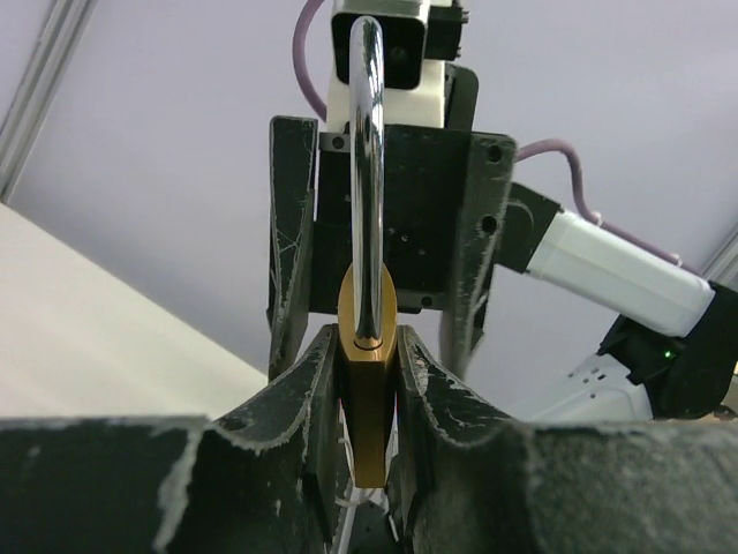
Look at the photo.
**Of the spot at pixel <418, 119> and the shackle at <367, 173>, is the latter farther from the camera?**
Nope.

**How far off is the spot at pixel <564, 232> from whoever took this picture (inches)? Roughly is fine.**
13 in.

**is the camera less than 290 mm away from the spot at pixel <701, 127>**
Nope.

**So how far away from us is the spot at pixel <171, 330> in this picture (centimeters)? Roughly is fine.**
65 cm.

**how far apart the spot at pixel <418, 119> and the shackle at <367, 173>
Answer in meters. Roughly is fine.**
0.15 m.

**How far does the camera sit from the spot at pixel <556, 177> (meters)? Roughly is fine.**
0.67 m.

